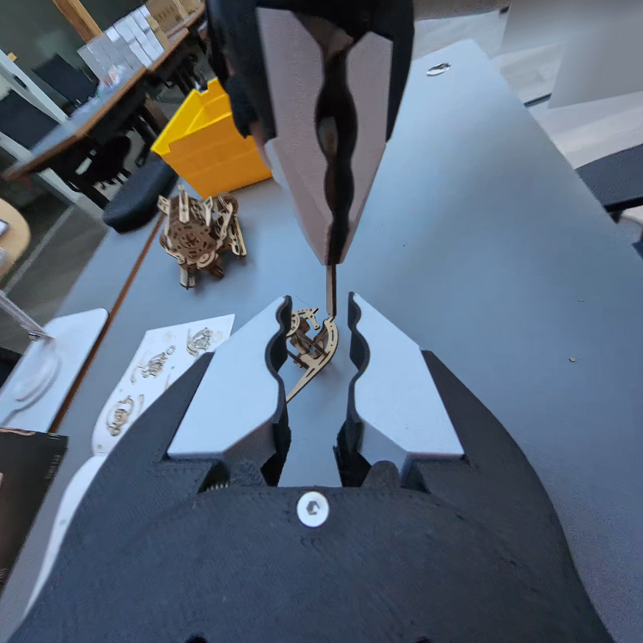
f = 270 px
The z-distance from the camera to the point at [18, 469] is 26.2 cm.
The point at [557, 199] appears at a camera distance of 23.8 cm.
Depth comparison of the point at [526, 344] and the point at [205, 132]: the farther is the point at [205, 132].
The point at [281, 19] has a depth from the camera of 10.3 cm.
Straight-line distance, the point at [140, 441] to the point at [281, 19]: 15.2 cm.
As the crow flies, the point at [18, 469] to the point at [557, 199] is 56.4 cm.
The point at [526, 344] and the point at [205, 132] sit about 46.0 cm from each other.
